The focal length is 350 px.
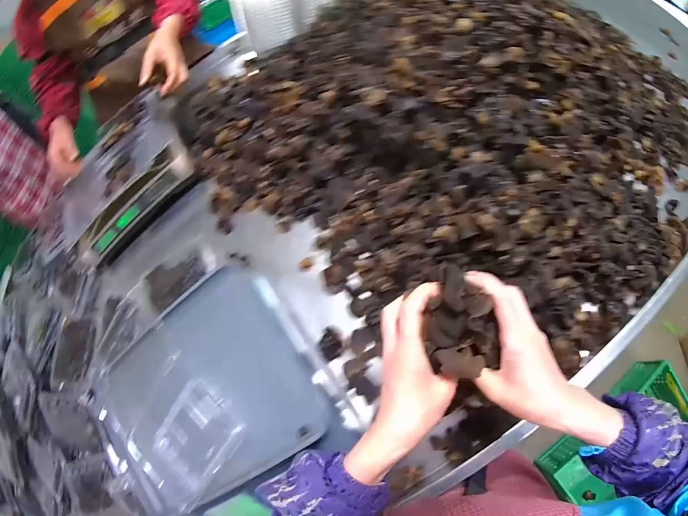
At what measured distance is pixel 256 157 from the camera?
0.596 m

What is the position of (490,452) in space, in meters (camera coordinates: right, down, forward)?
(0.184, 0.255, 0.371)

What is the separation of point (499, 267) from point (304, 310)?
0.290 m

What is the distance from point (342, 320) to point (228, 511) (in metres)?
0.328

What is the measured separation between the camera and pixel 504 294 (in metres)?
0.259

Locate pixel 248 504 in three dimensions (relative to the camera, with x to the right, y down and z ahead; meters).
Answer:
(-0.140, 0.318, 0.363)

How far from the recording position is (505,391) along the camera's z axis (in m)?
0.247

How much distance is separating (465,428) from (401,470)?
10.8 cm

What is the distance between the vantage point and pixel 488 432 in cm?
40.2

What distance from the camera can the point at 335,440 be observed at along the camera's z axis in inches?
14.58

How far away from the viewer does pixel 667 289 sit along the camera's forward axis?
0.365 m

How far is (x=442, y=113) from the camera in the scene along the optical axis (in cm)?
46.0

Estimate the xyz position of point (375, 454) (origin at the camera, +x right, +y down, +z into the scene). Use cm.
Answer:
(2.1, 15.6, 24.4)

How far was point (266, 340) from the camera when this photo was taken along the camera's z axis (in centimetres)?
41.4

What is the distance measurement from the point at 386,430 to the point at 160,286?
48.0cm

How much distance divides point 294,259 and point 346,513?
40.2 centimetres

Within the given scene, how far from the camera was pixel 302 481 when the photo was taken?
24.5 centimetres

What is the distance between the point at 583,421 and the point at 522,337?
0.310ft
